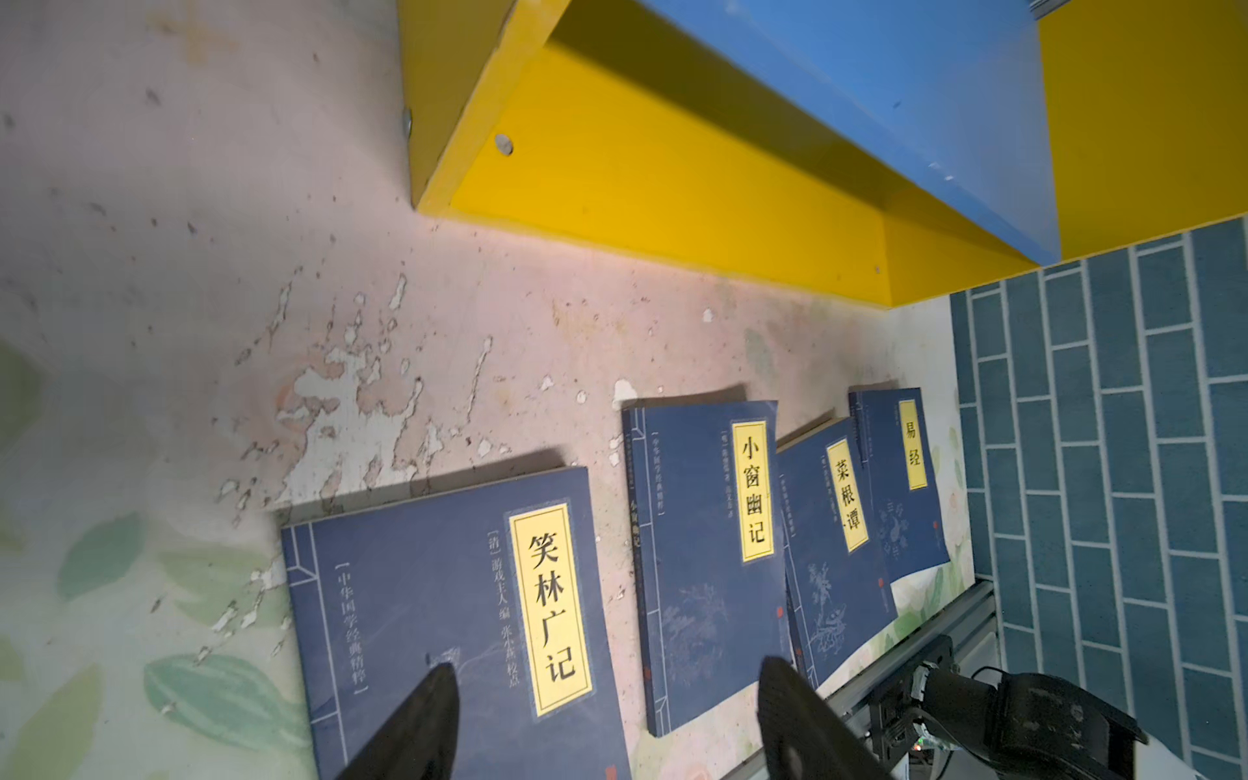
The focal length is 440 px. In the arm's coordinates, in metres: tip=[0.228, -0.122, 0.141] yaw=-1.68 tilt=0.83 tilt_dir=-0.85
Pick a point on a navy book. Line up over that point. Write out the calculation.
Navy book: pixel (457, 578)
Where the gripper would land: (437, 581)
Offset right in the picture ≈ 0.008 m
Offset up in the picture ≈ 0.000 m
Picture right, in the arm's axes = (cos(yaw), sin(yaw)) = (cos(-1.68), sin(-1.68)) = (-0.109, -0.994)
Picture up, in the arm's axes = (-sin(yaw), cos(yaw)) = (0.994, -0.109)
Move = offset right * picture right + offset up * picture up = 0.008 * (-0.109, -0.994) + 0.000 * (0.994, -0.109) = (-0.001, -0.008) m
Goal = tip + move = (0.228, -0.122) + (-0.001, -0.008) = (0.227, -0.130) m
Length of the move = sqrt((-0.001)^2 + (-0.008)^2) = 0.008 m
Lined up already (within 0.02 m)? 0.008 < 0.02, so yes
